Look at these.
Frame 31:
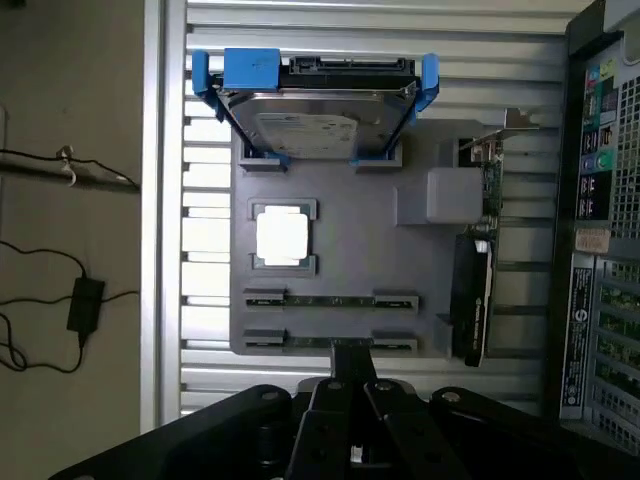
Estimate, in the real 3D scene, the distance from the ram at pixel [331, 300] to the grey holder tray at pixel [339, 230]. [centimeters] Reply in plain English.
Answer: From the ram at pixel [331, 300] to the grey holder tray at pixel [339, 230] it is 6.1 cm.
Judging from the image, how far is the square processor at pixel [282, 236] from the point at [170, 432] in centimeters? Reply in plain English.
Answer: The square processor at pixel [282, 236] and the point at [170, 432] sit about 24.7 cm from each other.
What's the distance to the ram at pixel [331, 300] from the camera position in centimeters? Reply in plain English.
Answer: In this image, the depth of the ram at pixel [331, 300] is roughly 34.1 cm.
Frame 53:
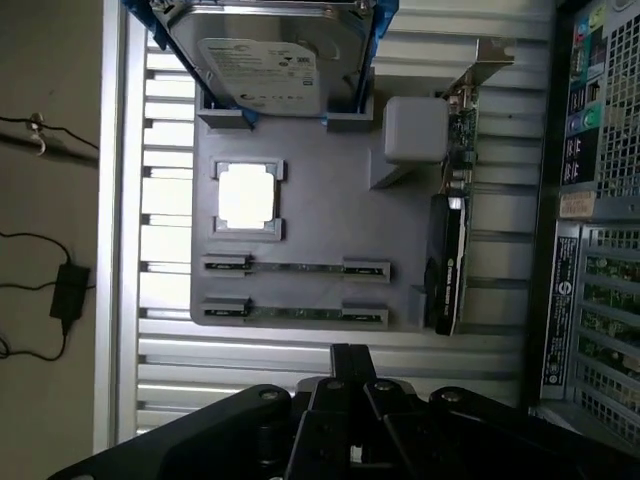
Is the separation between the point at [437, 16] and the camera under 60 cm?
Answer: yep
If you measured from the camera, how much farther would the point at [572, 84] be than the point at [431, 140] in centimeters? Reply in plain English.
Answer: Depth-wise, the point at [572, 84] exceeds the point at [431, 140] by 11.5 cm.
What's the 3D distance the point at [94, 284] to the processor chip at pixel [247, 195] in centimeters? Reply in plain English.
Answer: Between the point at [94, 284] and the processor chip at pixel [247, 195], the distance is 110.2 cm.
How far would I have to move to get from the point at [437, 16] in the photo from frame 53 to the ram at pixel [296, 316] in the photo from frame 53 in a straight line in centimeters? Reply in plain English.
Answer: The point at [437, 16] in the photo from frame 53 and the ram at pixel [296, 316] in the photo from frame 53 are 27.3 cm apart.
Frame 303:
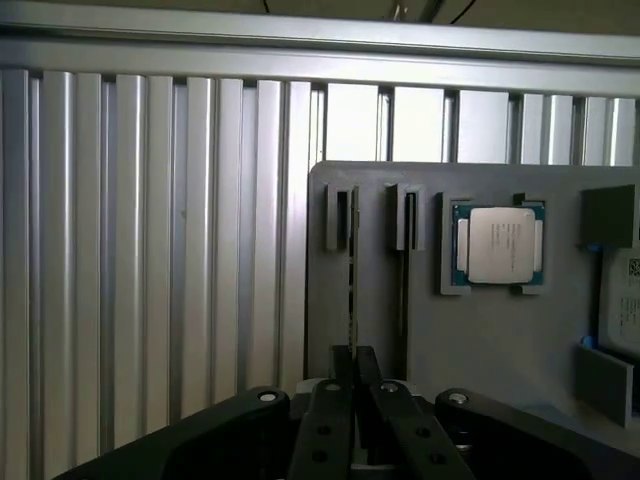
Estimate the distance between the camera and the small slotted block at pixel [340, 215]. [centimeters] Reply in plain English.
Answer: From where the picture was taken, the small slotted block at pixel [340, 215] is about 21.3 cm away.
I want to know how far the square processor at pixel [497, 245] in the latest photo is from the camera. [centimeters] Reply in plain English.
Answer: The camera is separated from the square processor at pixel [497, 245] in the latest photo by 21.6 cm.
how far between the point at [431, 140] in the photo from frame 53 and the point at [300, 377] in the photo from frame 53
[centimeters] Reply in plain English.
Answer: Straight-line distance, the point at [431, 140] in the photo from frame 53 to the point at [300, 377] in the photo from frame 53: 23.3 cm.
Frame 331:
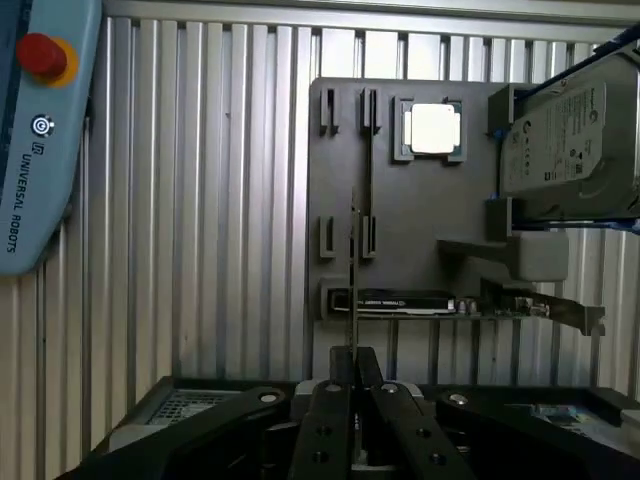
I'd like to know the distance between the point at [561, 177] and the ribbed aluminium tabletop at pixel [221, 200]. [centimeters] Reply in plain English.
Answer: The vector from the point at [561, 177] to the ribbed aluminium tabletop at pixel [221, 200] has a length of 27.0 cm.
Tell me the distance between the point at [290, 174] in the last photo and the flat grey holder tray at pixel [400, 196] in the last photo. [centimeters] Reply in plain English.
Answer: Going straight from the point at [290, 174] in the last photo to the flat grey holder tray at pixel [400, 196] in the last photo covers 10.1 cm.
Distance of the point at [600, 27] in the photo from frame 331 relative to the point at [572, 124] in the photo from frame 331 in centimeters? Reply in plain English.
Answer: The real-world distance between the point at [572, 124] in the photo from frame 331 and the point at [600, 27] in the photo from frame 331 is approximately 19.3 cm.
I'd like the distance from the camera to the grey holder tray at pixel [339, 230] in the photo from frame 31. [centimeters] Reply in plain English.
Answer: Seen from the camera, the grey holder tray at pixel [339, 230] in the photo from frame 31 lies at a depth of 34.0 cm.
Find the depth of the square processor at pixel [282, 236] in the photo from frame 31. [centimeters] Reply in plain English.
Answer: The square processor at pixel [282, 236] in the photo from frame 31 lies at roughly 32.8 cm from the camera.
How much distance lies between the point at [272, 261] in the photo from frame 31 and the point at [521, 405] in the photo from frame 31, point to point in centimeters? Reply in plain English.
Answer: Between the point at [272, 261] in the photo from frame 31 and the point at [521, 405] in the photo from frame 31, the distance is 25.9 cm.
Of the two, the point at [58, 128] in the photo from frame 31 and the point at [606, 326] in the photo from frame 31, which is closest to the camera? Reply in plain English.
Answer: Comparing the point at [58, 128] in the photo from frame 31 and the point at [606, 326] in the photo from frame 31, the smaller distance from the camera belongs to the point at [606, 326] in the photo from frame 31.
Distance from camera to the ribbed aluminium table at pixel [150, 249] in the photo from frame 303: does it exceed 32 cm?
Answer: nope
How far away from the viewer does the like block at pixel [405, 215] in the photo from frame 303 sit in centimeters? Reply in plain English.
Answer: Measured from the camera, the like block at pixel [405, 215] in the photo from frame 303 is 20.8 cm away.
